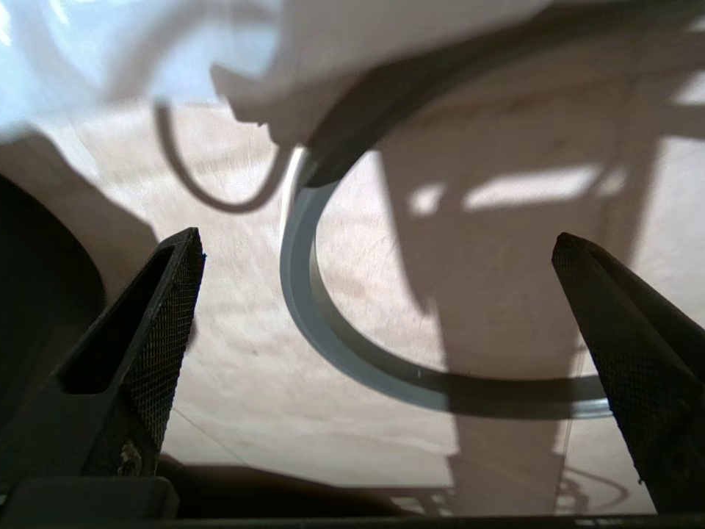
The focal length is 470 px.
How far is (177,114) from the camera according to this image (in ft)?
0.536

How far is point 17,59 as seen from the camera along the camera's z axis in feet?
0.491

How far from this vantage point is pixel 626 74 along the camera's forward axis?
14.2 centimetres

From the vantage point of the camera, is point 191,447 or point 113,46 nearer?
point 113,46

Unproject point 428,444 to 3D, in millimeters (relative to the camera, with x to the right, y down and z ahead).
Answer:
(65, 154, 406)

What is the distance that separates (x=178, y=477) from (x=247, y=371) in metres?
0.318

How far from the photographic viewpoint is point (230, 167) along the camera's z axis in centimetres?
18.1

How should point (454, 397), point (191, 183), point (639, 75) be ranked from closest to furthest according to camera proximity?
point (639, 75), point (191, 183), point (454, 397)

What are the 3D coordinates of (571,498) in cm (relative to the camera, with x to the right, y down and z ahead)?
(23.2, 24.8, 49.9)

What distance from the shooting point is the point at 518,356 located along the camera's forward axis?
28.1 cm

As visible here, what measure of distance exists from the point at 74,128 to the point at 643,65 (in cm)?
19.1

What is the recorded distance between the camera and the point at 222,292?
0.823ft

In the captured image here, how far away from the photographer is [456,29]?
13.3 centimetres

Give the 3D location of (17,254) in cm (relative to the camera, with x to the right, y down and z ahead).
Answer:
(-16.1, -0.5, 22.2)

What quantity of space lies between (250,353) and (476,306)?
14.5cm

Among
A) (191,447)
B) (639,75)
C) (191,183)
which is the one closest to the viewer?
(639,75)

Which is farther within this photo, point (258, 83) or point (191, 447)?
point (191, 447)

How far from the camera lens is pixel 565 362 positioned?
0.925 feet

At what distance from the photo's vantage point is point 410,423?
14.64 inches

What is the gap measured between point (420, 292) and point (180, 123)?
5.28 inches

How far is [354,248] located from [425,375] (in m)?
0.129

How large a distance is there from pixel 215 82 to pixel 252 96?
0.012 metres

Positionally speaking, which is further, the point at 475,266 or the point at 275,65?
the point at 475,266
